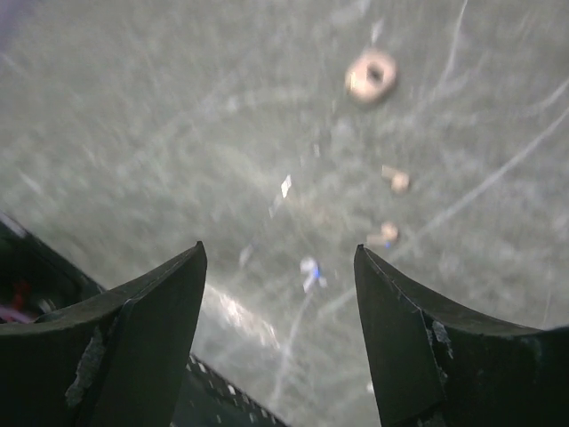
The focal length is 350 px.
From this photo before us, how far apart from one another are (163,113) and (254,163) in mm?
144

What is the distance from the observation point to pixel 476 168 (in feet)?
1.153

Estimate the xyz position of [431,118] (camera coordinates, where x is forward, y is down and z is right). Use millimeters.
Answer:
(372, -99, 150)

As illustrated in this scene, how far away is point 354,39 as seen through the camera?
16.21 inches

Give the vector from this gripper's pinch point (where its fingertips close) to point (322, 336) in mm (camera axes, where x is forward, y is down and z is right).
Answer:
(194, 104, 36)

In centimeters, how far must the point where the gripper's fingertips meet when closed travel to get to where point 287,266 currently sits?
22.0

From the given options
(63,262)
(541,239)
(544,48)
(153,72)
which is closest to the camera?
(541,239)

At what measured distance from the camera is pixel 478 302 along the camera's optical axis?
12.74 inches

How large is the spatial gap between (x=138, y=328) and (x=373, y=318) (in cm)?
7.0

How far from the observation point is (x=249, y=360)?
1.153 ft

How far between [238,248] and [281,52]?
24.4 centimetres

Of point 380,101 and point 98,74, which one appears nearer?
point 380,101

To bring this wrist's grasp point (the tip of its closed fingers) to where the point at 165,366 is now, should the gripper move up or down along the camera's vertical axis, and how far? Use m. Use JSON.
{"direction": "down", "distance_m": 0.027}

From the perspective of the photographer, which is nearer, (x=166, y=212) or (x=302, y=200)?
(x=302, y=200)

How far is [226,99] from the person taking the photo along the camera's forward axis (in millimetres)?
427

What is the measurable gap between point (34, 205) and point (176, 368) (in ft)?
1.479

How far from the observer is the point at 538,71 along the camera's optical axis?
1.186 feet

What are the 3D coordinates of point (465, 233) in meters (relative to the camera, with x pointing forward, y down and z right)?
(0.340, 0.021, 0.170)

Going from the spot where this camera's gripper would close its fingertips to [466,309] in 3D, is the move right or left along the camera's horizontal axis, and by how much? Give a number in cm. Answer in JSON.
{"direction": "right", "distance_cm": 4.7}

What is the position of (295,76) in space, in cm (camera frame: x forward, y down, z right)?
(41.5, -16.1, 0.6)

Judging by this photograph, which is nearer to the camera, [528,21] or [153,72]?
[528,21]

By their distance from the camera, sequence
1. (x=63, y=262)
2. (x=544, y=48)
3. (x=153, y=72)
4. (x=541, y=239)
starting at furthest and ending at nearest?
1. (x=153, y=72)
2. (x=63, y=262)
3. (x=544, y=48)
4. (x=541, y=239)

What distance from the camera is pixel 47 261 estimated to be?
0.417 metres

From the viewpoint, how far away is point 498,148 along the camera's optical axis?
352mm

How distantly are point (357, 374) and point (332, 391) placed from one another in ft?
0.096

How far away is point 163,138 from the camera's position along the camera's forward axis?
0.431m

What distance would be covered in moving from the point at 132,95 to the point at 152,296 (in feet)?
1.436
